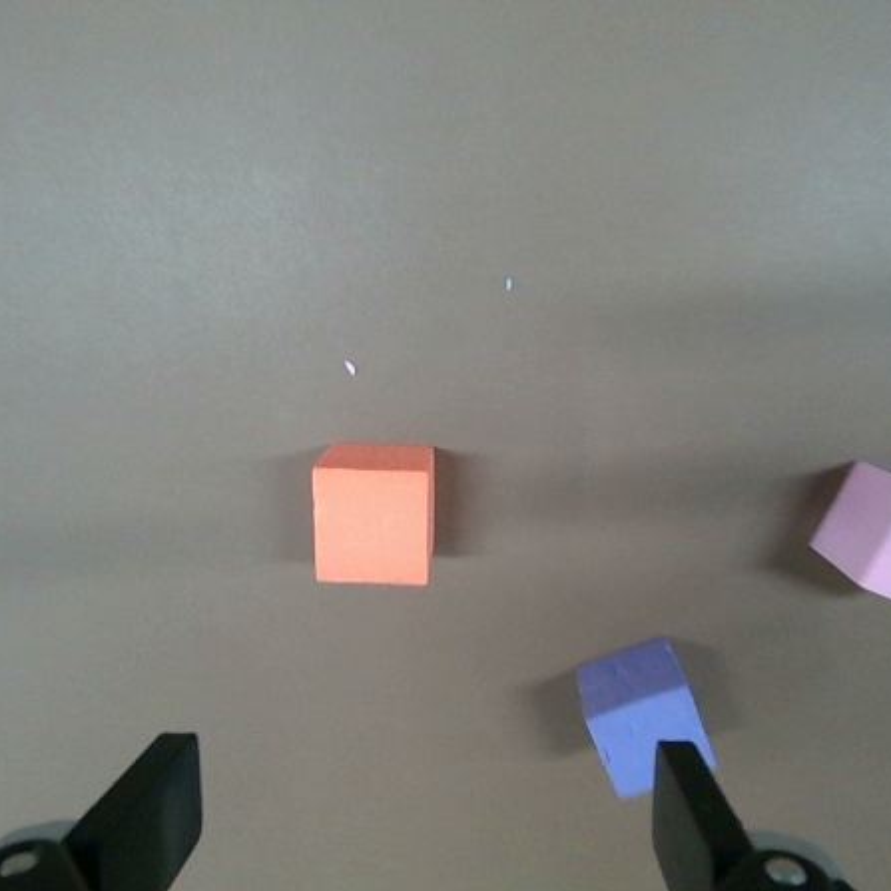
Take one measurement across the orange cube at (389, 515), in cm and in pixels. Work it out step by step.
Actual size ~ 6.3 cm
Opposite edges: (313, 515), (435, 515)
Apparent size = 435 - 313 = 122 px
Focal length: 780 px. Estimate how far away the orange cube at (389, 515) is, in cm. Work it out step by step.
Depth = focal length * actual size / apparent size = 780 * 6.3 / 122 = 40.3 cm
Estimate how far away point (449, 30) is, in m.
0.39
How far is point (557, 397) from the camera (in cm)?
44.3
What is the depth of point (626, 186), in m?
0.41
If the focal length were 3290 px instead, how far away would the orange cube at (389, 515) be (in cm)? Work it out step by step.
Depth = focal length * actual size / apparent size = 3290 * 6.3 / 122 = 169.9 cm
